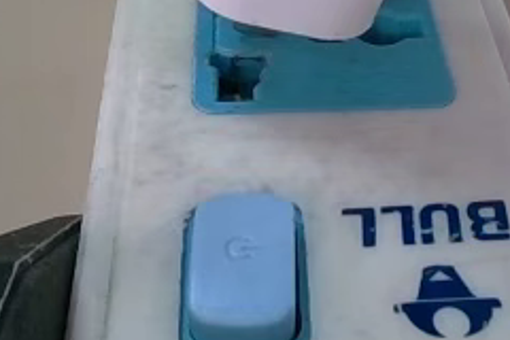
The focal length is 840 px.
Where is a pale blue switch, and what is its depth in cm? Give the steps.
Location: (243, 232)
Edge pixels: (188, 274), (296, 274)
Size in the image = 296 - 188 = 108 px
True size: about 1.0 cm
Depth = focal length * true size / size in the image = 840 * 1.0 / 108 = 7.8 cm
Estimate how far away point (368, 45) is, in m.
0.107
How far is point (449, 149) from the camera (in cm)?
9.5
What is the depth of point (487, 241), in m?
0.086
